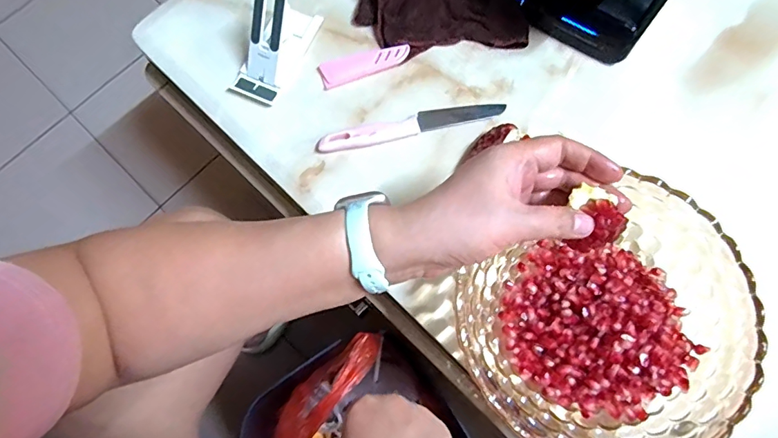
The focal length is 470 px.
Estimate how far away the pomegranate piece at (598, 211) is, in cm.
31.5
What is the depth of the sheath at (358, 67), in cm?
49.6
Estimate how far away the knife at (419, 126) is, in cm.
47.5
